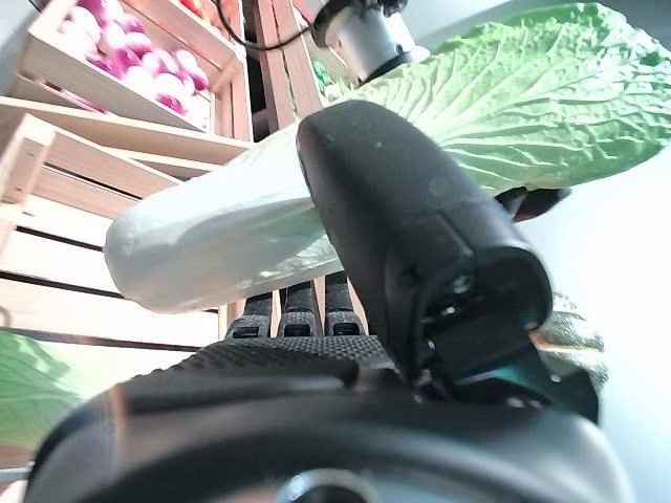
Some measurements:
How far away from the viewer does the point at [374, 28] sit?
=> 22.0 cm
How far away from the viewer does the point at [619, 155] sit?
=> 17.3 cm
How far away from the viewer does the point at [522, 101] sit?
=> 15.4 cm
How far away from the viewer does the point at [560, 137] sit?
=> 16.2 cm
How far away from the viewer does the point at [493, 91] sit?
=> 14.5 cm
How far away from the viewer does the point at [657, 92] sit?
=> 17.0 cm
